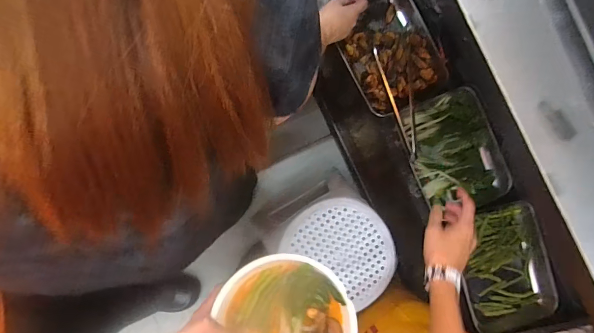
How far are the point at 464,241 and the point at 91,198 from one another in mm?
483

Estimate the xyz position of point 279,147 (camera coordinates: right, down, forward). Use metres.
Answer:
(-0.061, -0.073, 1.429)

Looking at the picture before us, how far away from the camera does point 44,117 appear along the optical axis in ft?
0.723

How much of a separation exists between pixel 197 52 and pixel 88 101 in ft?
0.222

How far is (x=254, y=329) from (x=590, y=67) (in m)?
0.492

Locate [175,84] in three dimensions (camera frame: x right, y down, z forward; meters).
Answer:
(-0.074, -0.051, 0.238)

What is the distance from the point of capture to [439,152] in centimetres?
80.8

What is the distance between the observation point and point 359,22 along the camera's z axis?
0.844 metres

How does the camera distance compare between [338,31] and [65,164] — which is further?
[338,31]

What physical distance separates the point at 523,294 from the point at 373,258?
1.127 ft

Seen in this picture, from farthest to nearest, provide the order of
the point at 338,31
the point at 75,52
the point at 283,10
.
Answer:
the point at 338,31 > the point at 283,10 > the point at 75,52

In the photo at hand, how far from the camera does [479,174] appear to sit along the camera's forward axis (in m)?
0.810

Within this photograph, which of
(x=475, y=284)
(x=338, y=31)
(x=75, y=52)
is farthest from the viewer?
(x=475, y=284)

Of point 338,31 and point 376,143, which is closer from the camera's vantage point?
point 338,31

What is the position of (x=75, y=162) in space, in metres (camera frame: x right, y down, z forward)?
(-0.137, -0.003, 0.247)

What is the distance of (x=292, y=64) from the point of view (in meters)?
0.327

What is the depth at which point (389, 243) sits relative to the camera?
885mm

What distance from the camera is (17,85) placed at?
207 mm

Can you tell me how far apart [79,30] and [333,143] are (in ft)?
3.741

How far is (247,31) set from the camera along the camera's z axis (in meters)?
0.251

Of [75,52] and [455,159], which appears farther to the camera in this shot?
[455,159]

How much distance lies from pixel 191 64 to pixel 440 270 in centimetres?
45.0

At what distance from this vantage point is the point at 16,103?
212 millimetres
